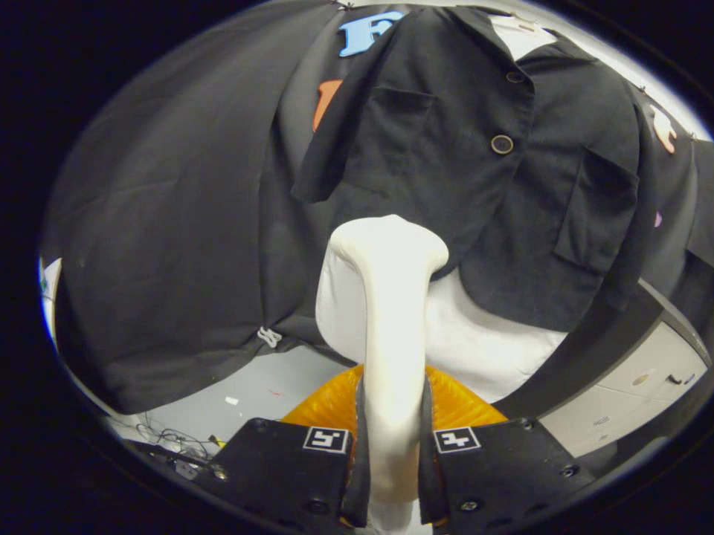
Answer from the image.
### Estimate the camera's range to the surface at (235, 242).
[1] 142.7cm
[2] 51.6cm
[3] 85.8cm
3

### How far from the camera would you say the surface at (382, 403) is?
[1] 18.8cm
[2] 9.7cm
[3] 5.0cm
[4] 36.5cm
2

### Taking the surface at (470, 147) as the closer one, how much farther is the surface at (317, 380)?
[1] 87.8cm
[2] 228.2cm
[3] 54.4cm
[4] 141.5cm
1

### Estimate, in the real 3D scene, the distance from the surface at (290, 221) to the surface at (231, 339).
[1] 16.4cm
[2] 7.7cm
[3] 34.8cm
[4] 74.0cm
4

### How far do you reckon the surface at (470, 147) is from the surface at (235, 242)?
[1] 63.7cm
[2] 32.4cm
[3] 45.4cm
[4] 89.3cm
4

